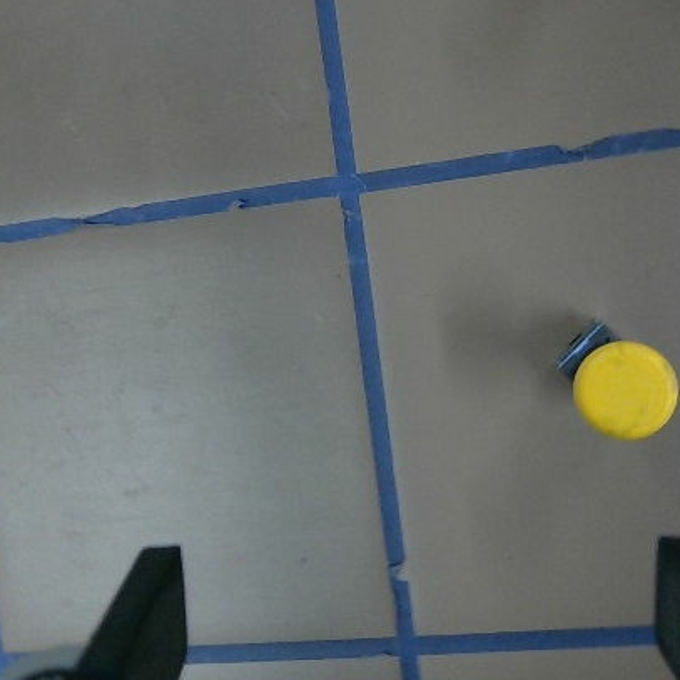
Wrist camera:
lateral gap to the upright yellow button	right 92 mm
